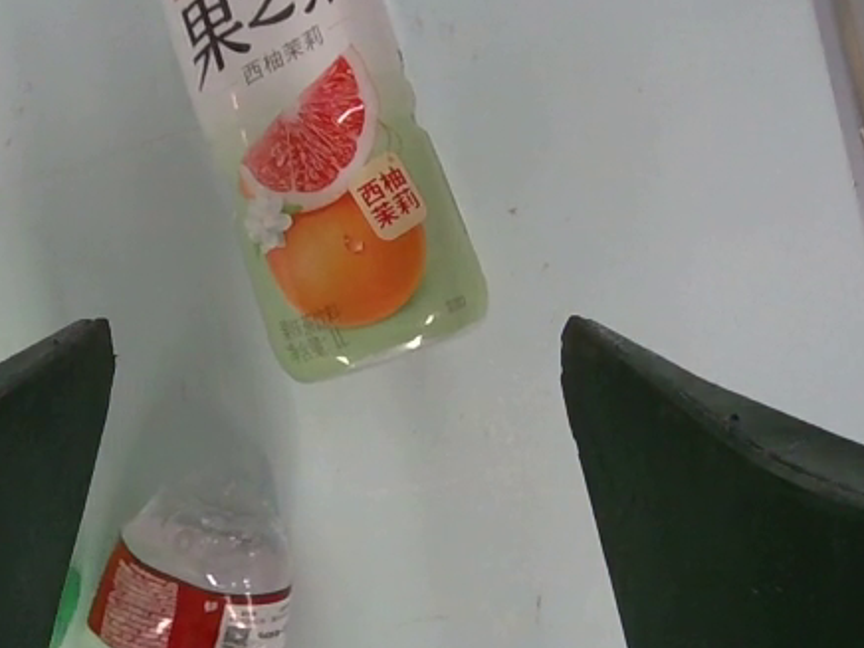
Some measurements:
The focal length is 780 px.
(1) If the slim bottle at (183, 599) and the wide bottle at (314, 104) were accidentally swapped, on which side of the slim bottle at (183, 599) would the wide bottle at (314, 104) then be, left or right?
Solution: left
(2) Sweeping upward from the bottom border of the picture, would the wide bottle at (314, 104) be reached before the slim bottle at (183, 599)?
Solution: no
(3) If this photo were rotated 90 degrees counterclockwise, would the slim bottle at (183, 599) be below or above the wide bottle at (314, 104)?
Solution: below
